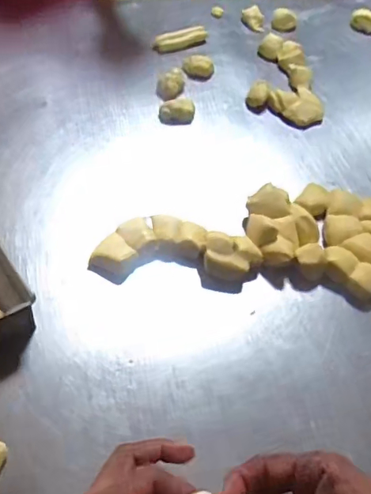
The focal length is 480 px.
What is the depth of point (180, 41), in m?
0.834
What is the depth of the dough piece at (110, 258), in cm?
56.0
